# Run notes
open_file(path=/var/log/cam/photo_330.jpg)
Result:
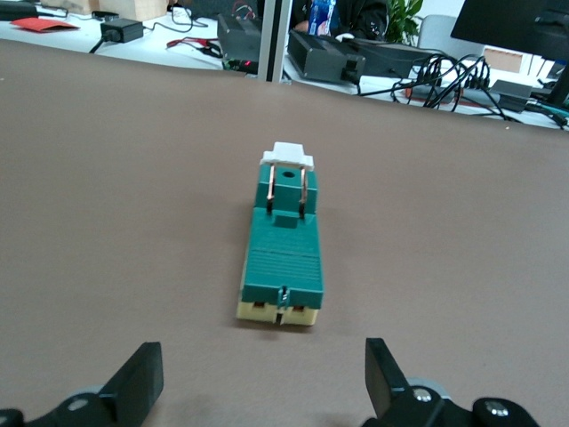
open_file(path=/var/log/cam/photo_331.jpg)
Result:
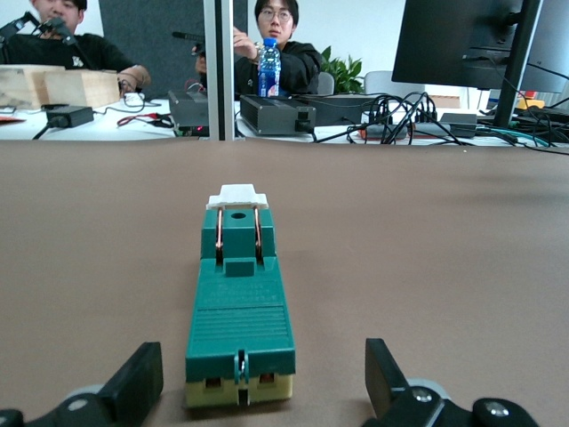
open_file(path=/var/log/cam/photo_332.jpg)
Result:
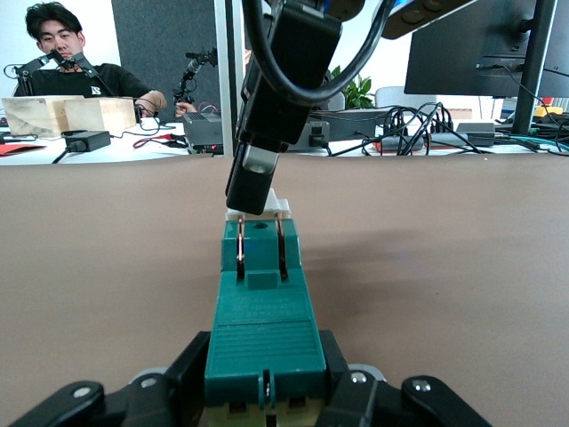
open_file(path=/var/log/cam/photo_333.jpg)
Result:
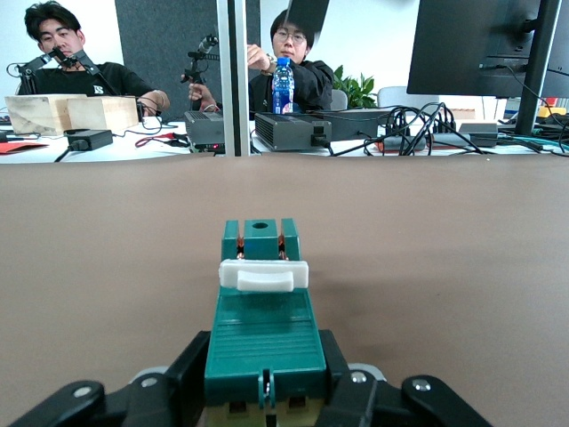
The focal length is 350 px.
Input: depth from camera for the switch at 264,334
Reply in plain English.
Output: 130mm.
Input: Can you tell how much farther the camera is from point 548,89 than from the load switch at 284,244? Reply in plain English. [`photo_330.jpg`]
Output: It's 683mm deeper.
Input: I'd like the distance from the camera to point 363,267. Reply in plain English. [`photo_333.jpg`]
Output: Approximately 238mm.
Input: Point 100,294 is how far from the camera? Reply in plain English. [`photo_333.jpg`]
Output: Around 209mm.
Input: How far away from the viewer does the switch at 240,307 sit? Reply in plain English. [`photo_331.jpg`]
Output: Its depth is about 150mm.
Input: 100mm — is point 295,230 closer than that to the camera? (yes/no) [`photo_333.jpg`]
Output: no
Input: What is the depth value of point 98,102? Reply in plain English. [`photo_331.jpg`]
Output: That's 919mm.
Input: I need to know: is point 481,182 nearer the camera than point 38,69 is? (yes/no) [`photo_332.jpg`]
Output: yes
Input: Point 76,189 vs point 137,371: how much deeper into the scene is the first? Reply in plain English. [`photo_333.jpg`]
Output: Roughly 266mm farther from the camera.
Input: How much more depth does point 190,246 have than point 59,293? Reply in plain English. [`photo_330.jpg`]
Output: Something like 45mm.
